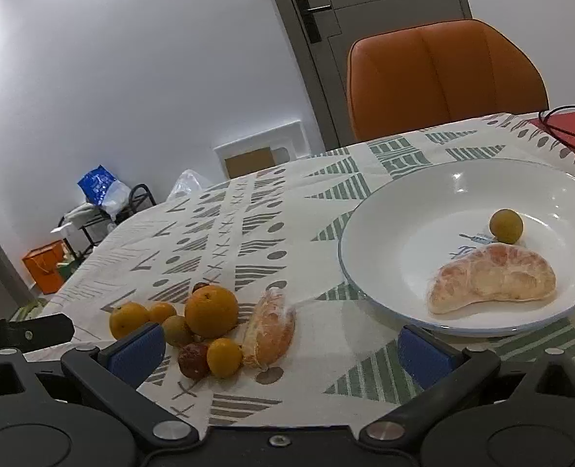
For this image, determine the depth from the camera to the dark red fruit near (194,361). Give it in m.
roughly 0.234 meters
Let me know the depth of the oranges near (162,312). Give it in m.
roughly 0.297 meters
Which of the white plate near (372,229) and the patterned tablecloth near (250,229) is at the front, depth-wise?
the white plate
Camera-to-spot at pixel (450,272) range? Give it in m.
roughly 0.216 meters
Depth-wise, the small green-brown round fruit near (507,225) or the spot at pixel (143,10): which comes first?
the small green-brown round fruit near (507,225)
